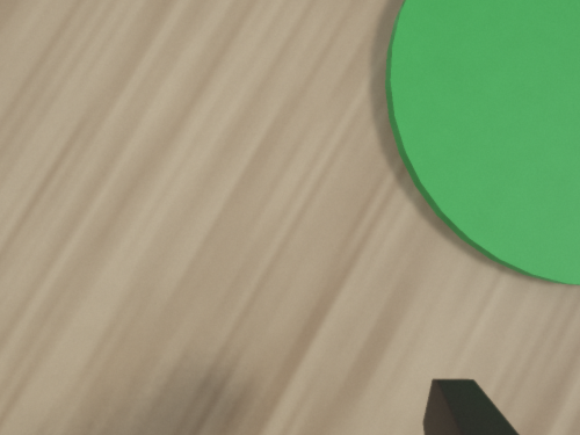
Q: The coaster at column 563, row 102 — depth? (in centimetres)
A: around 15.5 centimetres
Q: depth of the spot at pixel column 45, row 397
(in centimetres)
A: around 13.6 centimetres
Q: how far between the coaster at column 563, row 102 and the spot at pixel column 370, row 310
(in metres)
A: around 0.061 metres
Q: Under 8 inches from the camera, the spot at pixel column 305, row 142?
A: yes
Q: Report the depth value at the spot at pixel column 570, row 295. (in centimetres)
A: around 15.5 centimetres
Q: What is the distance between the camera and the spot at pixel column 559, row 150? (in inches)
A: around 6.0 inches
